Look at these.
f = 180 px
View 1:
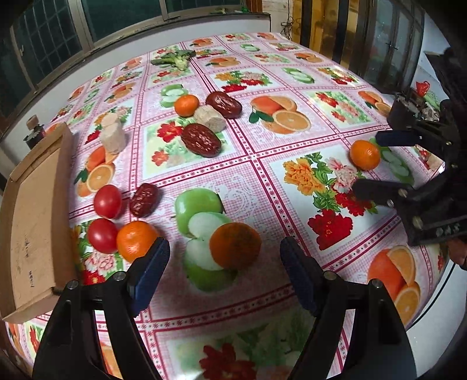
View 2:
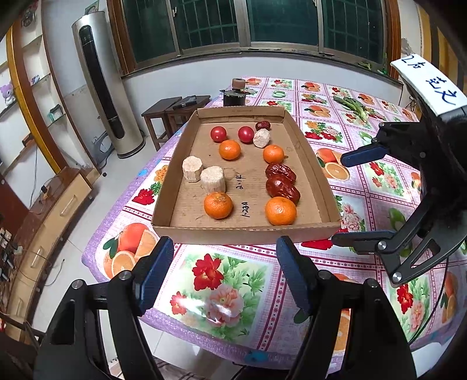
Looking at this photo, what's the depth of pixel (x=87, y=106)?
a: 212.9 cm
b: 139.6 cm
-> b
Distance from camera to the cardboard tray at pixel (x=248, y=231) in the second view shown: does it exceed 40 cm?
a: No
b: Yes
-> a
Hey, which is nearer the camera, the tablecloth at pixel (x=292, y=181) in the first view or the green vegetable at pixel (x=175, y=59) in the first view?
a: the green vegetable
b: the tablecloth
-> b
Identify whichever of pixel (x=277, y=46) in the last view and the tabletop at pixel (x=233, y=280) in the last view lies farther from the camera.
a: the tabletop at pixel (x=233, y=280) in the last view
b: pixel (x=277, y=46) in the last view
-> b
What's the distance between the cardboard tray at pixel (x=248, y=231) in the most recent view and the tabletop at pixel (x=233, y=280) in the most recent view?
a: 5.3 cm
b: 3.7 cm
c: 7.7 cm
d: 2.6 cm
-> a
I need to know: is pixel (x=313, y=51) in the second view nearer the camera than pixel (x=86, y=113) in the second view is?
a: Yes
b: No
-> a
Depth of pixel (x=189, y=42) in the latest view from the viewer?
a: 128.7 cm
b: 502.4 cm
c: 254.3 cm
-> a
